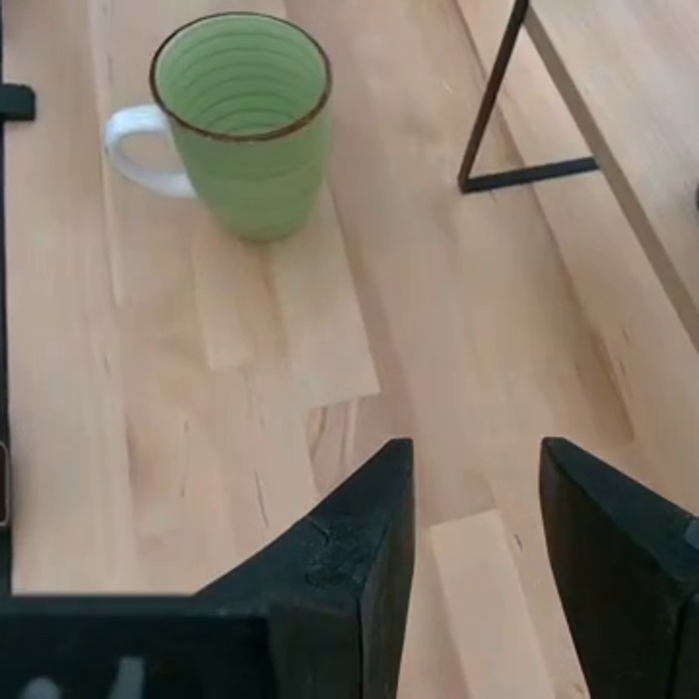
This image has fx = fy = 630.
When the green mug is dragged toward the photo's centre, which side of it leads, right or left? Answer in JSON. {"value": "right"}
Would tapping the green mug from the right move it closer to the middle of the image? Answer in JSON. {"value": "no"}
